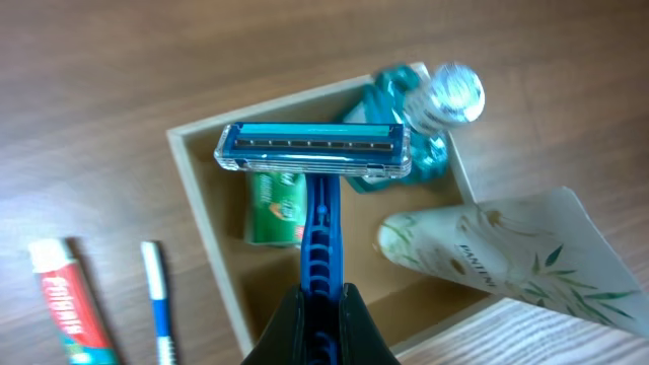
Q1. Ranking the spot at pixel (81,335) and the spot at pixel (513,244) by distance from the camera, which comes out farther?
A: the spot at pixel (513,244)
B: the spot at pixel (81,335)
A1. B: the spot at pixel (81,335)

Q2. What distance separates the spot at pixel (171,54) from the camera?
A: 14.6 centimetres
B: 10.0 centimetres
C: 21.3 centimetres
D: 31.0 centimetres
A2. D: 31.0 centimetres

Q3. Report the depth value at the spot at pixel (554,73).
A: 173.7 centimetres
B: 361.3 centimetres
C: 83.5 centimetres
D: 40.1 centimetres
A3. D: 40.1 centimetres

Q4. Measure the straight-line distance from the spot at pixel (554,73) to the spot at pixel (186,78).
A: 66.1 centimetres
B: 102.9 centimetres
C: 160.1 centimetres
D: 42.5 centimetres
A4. D: 42.5 centimetres

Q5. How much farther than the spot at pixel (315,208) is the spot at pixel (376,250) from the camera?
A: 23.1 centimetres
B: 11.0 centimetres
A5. A: 23.1 centimetres

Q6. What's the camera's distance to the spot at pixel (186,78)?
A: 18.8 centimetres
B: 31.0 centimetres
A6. B: 31.0 centimetres

